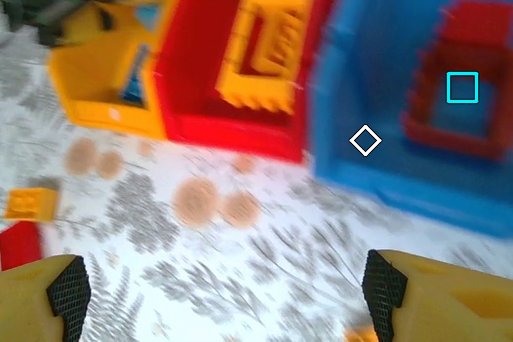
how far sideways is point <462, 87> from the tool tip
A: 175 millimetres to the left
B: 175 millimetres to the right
B
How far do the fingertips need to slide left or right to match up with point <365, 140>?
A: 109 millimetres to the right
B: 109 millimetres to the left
A
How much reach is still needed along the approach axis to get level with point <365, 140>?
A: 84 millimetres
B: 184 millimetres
B
